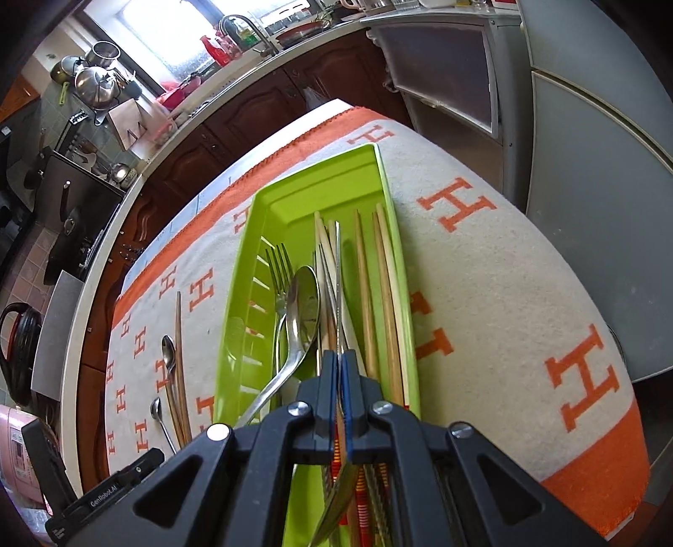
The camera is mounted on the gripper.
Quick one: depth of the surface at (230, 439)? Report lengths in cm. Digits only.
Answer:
6
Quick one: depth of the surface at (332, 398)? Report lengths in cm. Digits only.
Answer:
9
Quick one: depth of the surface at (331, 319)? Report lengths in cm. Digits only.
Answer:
16
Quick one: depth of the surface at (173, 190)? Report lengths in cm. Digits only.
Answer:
89
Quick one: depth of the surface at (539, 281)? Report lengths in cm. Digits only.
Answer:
12
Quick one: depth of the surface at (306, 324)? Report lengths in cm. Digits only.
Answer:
16
